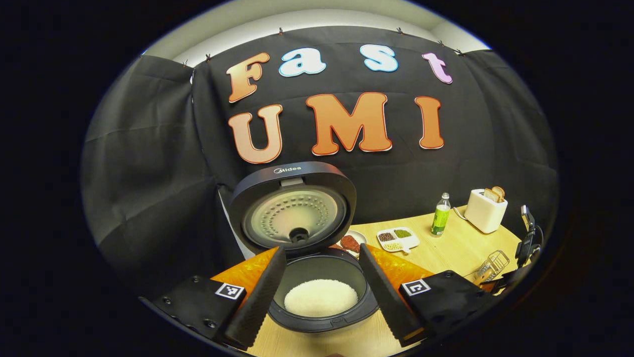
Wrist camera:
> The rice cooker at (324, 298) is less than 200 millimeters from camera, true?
no
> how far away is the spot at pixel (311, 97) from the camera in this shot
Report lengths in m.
0.609 meters
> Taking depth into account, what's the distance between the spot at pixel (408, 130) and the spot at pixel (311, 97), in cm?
45.6 centimeters
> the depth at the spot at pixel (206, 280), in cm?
6.0 centimeters
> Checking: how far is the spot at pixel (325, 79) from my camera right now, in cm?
58.1 centimeters
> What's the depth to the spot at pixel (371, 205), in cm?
71.5 centimeters
